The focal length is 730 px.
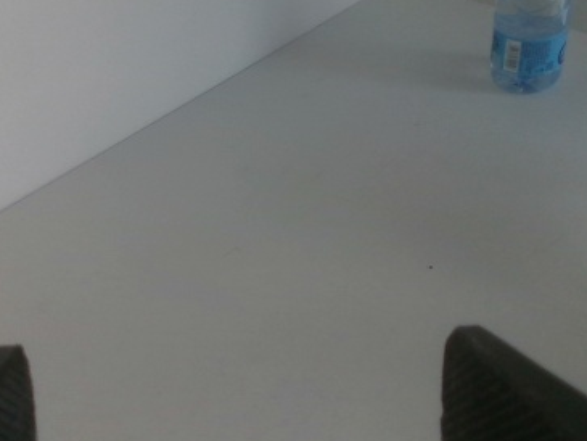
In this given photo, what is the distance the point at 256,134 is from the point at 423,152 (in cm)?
16.4

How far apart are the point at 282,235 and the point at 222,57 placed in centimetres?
25.4

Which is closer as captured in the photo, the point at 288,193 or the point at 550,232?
the point at 550,232

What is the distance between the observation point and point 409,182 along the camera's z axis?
637mm

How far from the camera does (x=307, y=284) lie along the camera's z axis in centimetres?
56.4

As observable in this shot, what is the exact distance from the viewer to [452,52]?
781 mm

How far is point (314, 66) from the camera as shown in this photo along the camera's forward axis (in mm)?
797

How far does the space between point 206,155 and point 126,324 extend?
210 millimetres

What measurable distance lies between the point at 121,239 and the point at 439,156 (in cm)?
29.0

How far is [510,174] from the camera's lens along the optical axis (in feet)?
2.059

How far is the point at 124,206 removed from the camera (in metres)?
0.660

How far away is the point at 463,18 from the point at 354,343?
465 millimetres

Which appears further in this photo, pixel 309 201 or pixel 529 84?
pixel 529 84

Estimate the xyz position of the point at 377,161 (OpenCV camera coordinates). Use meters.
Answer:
(0.075, -0.053, 0.662)

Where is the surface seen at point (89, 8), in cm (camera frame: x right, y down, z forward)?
(-18.0, -18.7, 62.6)

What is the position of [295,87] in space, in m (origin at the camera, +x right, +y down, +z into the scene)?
(0.002, -0.141, 0.771)

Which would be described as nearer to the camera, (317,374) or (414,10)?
(317,374)

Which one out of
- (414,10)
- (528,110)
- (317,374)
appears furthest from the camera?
(414,10)

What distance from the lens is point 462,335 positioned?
11.4 cm

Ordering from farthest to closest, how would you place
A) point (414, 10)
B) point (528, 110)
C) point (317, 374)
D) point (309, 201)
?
point (414, 10) → point (528, 110) → point (309, 201) → point (317, 374)

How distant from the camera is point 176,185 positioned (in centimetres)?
67.3

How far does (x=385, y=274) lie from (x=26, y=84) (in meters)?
0.348

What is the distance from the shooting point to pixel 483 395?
0.343 ft
